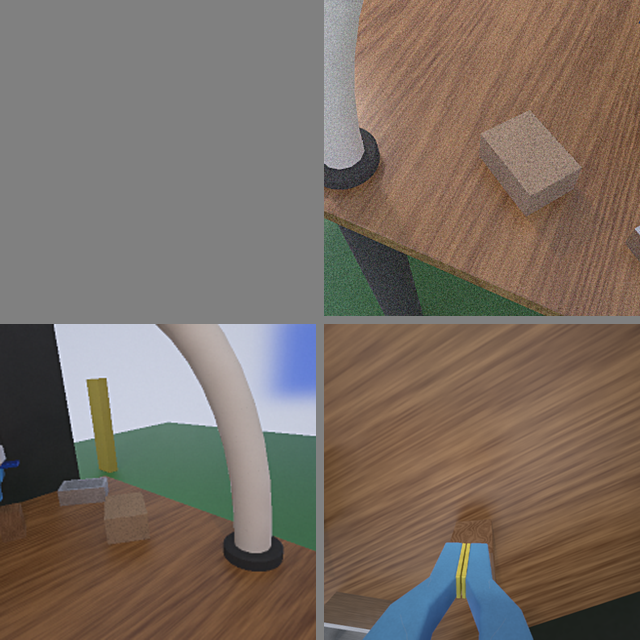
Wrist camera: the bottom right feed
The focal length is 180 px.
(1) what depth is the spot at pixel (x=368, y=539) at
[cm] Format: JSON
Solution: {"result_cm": 21.9}
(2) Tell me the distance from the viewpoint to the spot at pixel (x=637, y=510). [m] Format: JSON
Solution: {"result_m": 0.198}
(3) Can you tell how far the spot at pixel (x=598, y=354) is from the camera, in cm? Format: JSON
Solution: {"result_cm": 15.6}
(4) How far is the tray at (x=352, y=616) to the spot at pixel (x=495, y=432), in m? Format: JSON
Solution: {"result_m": 0.275}
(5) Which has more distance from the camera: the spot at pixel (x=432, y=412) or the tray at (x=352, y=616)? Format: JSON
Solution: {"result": "tray at (x=352, y=616)"}
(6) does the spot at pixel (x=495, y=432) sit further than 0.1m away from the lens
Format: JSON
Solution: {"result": true}
